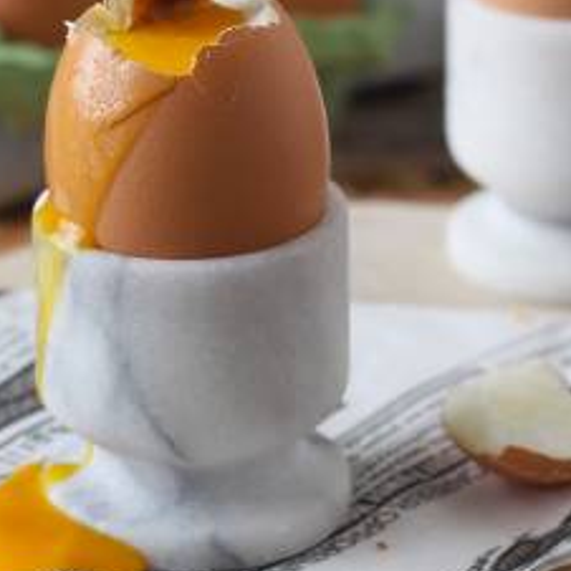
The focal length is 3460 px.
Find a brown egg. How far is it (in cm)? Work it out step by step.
Position in the image: (188, 142)
Edges: (46, 147), (324, 137)
Size in the image = sqrt((324 - 46)^2 + (147 - 137)^2) = 278 px
Actual size ≈ 4.3 cm
Distance = focal length * actual size / size in the image = 3460 * 4.3 / 278 = 53.5 cm
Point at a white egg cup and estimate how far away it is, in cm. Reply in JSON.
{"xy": [208, 400], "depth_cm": 53.9}
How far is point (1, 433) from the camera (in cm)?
59.9
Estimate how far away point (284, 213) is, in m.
0.537
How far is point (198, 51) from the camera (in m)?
0.529
